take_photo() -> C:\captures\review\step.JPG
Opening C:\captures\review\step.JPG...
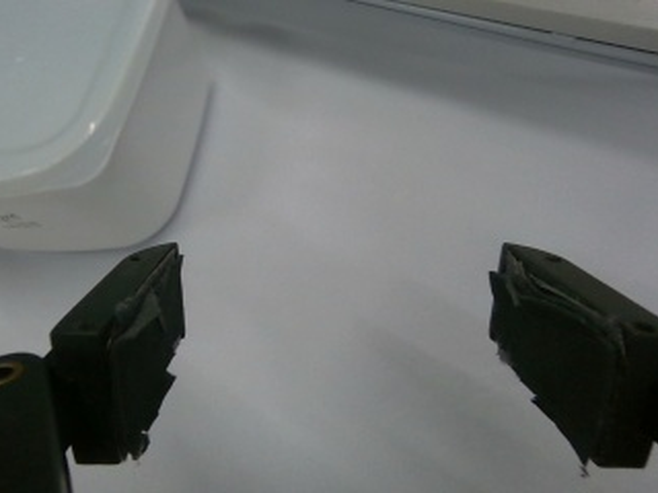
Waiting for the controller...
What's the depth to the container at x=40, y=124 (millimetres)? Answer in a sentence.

The container at x=40, y=124 sits 147 mm from the camera.

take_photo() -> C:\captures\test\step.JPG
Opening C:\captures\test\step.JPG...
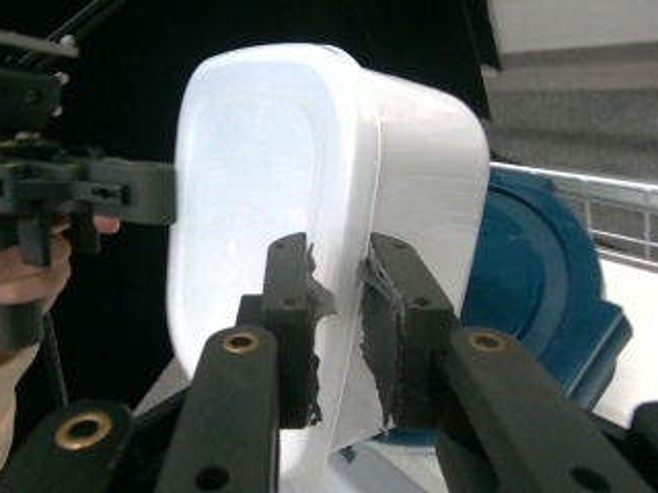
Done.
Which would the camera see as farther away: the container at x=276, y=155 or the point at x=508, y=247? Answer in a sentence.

As for the container at x=276, y=155 and the point at x=508, y=247, the farther away is the point at x=508, y=247.

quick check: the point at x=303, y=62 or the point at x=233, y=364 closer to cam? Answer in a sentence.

Comparing the point at x=303, y=62 with the point at x=233, y=364, the nearer to the camera is the point at x=233, y=364.

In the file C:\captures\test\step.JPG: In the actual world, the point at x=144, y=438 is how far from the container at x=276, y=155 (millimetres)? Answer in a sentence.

The container at x=276, y=155 lies at a distance from the point at x=144, y=438 of about 106 mm.

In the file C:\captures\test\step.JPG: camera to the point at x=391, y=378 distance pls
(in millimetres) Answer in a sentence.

From the lens, the point at x=391, y=378 is about 80 mm away.

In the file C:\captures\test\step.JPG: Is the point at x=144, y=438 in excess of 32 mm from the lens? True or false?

true

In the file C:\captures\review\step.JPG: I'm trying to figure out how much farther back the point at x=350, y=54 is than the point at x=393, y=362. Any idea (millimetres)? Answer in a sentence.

The distance from the camera to the point at x=350, y=54 exceeds that to the point at x=393, y=362 by 72 mm.

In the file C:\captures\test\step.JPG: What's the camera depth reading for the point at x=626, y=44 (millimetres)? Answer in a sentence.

From where the picture was taken, the point at x=626, y=44 is about 1552 mm away.

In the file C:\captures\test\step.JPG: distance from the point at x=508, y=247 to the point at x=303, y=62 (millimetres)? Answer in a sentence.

Taking depth into account, the point at x=508, y=247 and the point at x=303, y=62 are 128 mm apart.

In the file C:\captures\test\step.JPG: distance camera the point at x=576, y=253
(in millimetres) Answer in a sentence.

Looking through the camera, the point at x=576, y=253 is about 187 mm away.

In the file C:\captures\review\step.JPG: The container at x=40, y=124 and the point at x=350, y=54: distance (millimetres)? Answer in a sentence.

The distance of the container at x=40, y=124 from the point at x=350, y=54 is about 145 mm.

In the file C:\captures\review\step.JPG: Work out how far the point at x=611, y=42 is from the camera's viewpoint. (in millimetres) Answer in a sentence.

The camera is separated from the point at x=611, y=42 by 185 mm.

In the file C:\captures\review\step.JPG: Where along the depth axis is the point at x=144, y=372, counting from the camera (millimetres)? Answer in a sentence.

From where the picture was taken, the point at x=144, y=372 is about 75 mm away.

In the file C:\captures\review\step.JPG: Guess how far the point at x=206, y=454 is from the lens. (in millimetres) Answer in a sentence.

The distance between the camera and the point at x=206, y=454 comes out to 149 mm.

